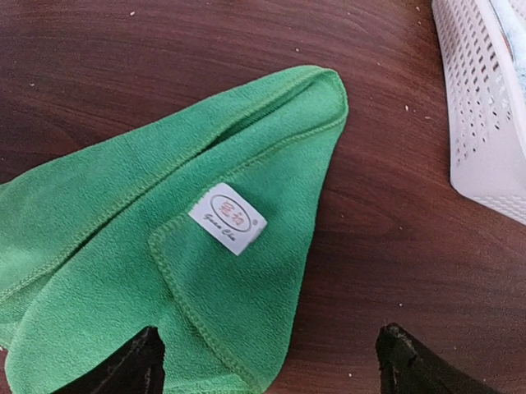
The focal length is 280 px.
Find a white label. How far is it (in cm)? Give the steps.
Pixel: (222, 213)
Edges: (204, 196), (253, 240)
Size in pixels = sqrt((253 - 204)^2 + (240 - 196)^2) = 66 px
True size: about 3.4 cm
Depth = focal length * true size / size in pixels = 280 * 3.4 / 66 = 14.4 cm
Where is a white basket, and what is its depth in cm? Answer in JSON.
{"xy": [486, 107], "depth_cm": 14.0}
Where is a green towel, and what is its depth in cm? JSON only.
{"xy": [107, 258], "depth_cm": 12.9}
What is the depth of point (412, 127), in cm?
20.9
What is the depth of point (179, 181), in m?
0.144
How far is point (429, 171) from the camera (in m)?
0.200
